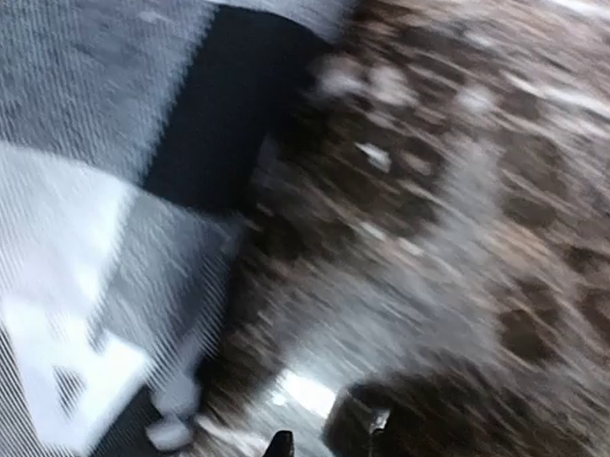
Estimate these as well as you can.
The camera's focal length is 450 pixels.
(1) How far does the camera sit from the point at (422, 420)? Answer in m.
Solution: 0.092
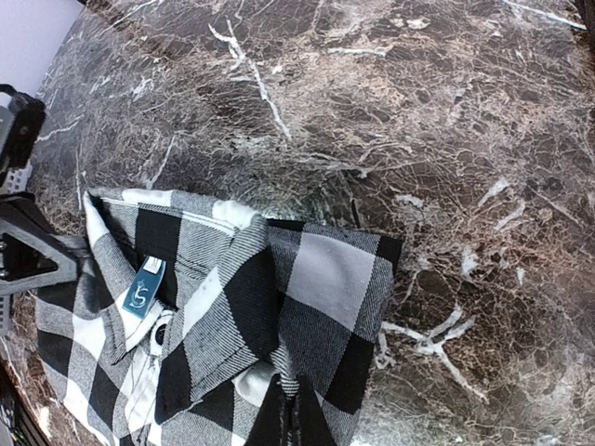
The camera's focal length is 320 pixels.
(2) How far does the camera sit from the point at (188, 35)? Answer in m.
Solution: 0.272
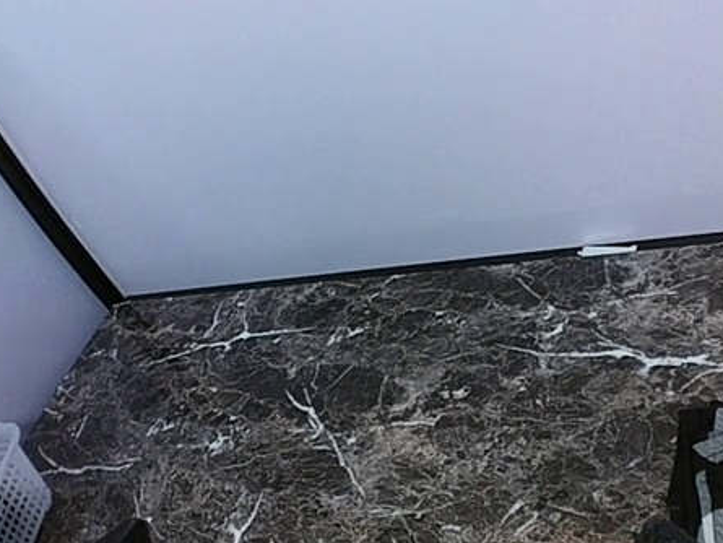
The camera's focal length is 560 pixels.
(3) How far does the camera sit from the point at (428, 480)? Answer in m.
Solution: 0.435
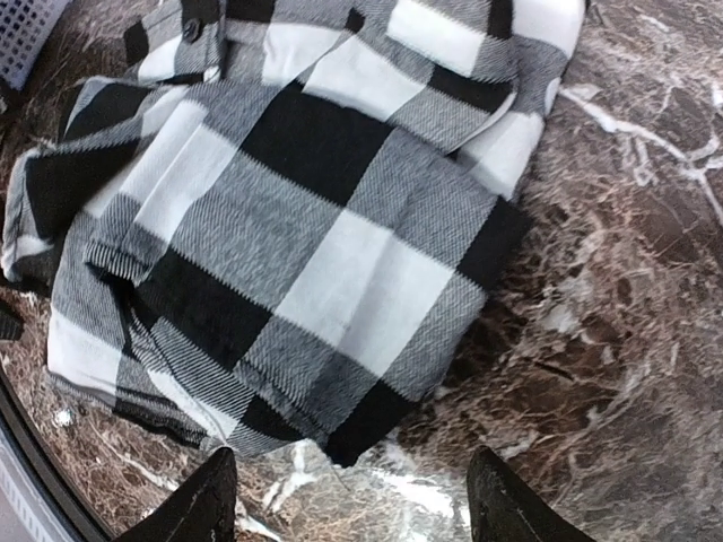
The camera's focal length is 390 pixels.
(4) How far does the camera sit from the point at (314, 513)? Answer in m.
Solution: 0.144
